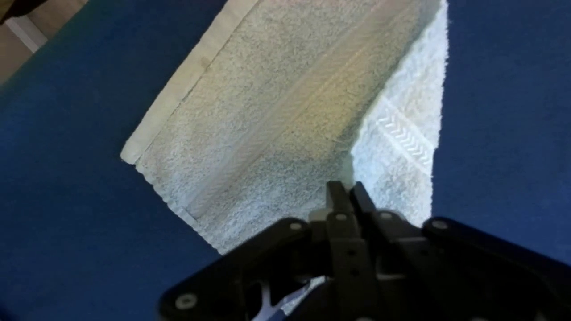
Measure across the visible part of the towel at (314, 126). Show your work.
True size ≈ 20.3 cm
Edge pixels: (138, 126), (439, 126)
Size in pixels = 439 - 138 = 301 px
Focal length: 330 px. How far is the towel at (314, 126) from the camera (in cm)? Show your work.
Depth = focal length · true size / size in pixels = 330 · 20.3 / 301 = 22.3 cm
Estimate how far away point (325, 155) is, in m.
0.223
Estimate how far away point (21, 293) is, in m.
0.295
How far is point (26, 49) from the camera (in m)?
1.087
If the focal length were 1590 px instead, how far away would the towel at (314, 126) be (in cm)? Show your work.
Depth = focal length · true size / size in pixels = 1590 · 20.3 / 301 = 107.2 cm
